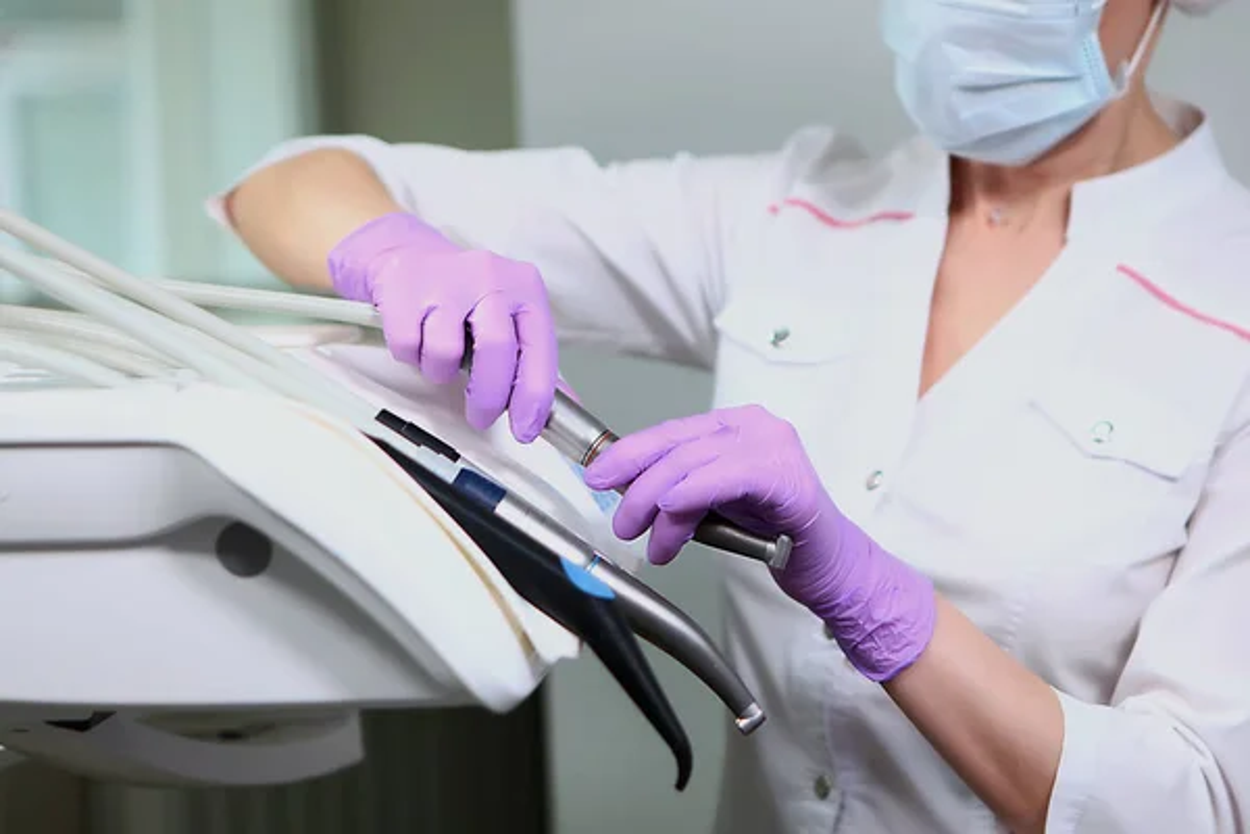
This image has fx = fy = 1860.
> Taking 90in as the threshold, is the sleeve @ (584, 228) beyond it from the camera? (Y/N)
N
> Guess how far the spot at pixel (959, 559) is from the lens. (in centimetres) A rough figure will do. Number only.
85
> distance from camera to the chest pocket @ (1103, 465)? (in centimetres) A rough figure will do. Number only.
85
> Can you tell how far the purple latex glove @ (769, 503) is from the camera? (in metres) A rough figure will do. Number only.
0.72
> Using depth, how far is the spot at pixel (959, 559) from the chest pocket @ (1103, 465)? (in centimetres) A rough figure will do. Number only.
8
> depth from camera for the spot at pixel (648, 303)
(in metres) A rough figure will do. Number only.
1.03
